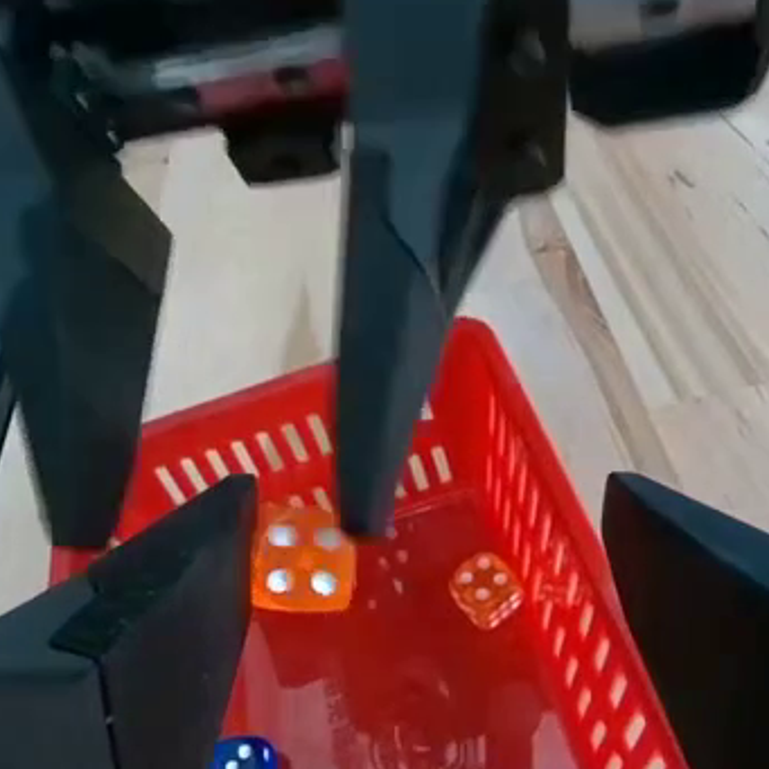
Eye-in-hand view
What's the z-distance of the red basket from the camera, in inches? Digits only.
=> 7.2
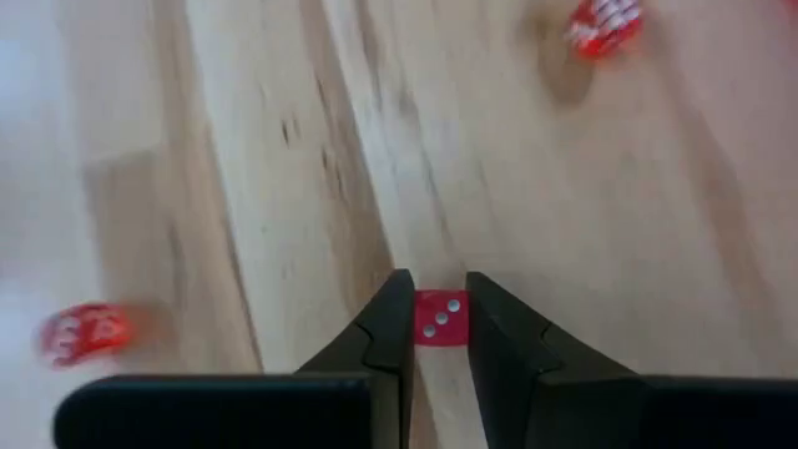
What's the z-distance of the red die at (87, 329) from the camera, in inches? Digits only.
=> 4.7
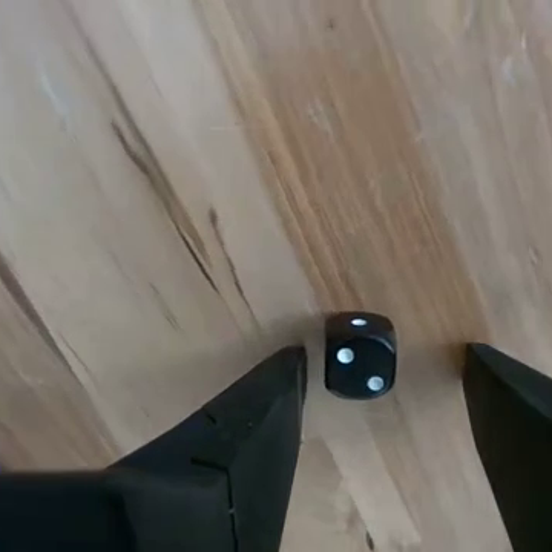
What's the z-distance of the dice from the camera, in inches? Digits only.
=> 3.9
